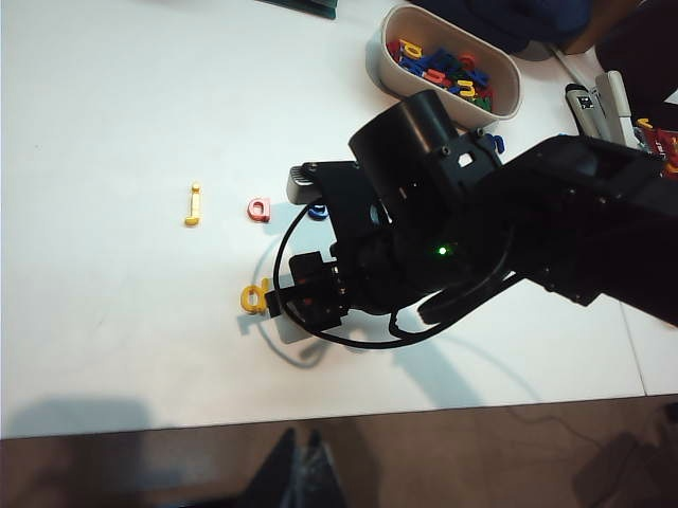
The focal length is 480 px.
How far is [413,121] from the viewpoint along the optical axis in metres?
0.265

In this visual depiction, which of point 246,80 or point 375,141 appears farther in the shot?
point 246,80

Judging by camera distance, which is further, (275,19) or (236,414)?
(275,19)

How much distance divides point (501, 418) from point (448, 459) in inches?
7.60

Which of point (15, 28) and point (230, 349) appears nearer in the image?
point (230, 349)

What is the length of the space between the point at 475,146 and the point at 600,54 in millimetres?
657

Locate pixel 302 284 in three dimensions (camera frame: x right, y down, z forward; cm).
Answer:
(-3.2, 2.0, 34.0)

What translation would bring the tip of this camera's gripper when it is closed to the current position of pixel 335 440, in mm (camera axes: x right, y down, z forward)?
(-19, 380, 991)

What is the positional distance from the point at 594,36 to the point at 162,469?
105.7 cm

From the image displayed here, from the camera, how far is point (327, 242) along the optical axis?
483mm

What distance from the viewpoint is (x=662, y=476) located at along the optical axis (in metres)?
1.362

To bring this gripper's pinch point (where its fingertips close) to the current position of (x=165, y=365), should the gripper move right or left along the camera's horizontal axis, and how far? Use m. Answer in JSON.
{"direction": "left", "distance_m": 0.139}

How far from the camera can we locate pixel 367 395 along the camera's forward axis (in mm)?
440

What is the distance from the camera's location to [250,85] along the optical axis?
52.1 cm

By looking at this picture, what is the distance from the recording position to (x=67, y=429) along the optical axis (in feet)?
1.164

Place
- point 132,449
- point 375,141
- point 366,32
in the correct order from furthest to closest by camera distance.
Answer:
point 132,449
point 366,32
point 375,141

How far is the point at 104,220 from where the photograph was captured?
0.417 metres

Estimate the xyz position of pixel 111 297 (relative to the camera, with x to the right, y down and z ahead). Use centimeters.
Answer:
(-19.4, 3.5, 39.7)

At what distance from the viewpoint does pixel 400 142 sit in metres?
0.267

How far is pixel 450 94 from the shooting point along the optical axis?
0.553 metres

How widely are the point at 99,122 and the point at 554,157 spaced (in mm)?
403

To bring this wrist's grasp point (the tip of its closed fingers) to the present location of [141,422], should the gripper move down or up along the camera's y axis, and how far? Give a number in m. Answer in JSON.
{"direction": "down", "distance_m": 0.091}

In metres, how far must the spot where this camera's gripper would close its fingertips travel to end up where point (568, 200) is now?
0.158

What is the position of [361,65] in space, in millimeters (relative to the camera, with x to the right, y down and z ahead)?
(17, -232, 588)

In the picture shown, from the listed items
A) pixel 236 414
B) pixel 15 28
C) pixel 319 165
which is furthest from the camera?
pixel 15 28

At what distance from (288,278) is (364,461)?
2.561 ft

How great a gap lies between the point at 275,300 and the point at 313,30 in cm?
38.6
